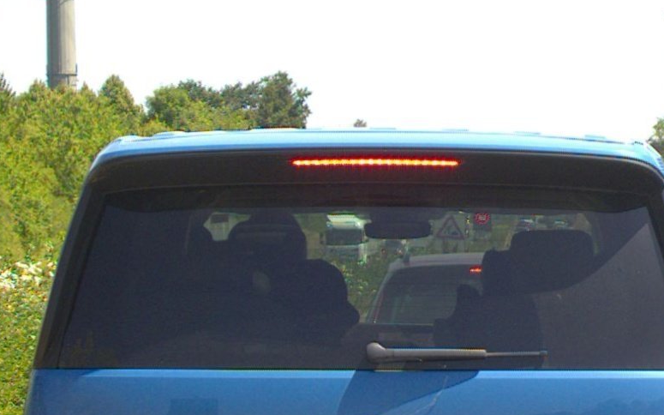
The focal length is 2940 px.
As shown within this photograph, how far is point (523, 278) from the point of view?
281 inches

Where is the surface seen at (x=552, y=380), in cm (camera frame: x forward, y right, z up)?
(700, 53, -41)

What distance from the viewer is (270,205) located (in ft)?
23.3

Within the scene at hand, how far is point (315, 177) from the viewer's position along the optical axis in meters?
6.94

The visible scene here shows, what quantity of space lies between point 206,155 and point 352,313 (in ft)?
1.84

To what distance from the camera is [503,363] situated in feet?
23.3

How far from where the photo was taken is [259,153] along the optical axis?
7795 millimetres

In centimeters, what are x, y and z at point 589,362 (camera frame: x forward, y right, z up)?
(700, 61, -37)

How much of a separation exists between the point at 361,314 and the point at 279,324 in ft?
0.70

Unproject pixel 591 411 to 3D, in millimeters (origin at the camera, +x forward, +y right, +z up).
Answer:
(6912, 612, -477)

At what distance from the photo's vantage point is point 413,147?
25.2ft

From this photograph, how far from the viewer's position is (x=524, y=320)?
23.2ft

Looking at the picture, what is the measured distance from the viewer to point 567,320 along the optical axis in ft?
23.1

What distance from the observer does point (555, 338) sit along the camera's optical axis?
7088mm
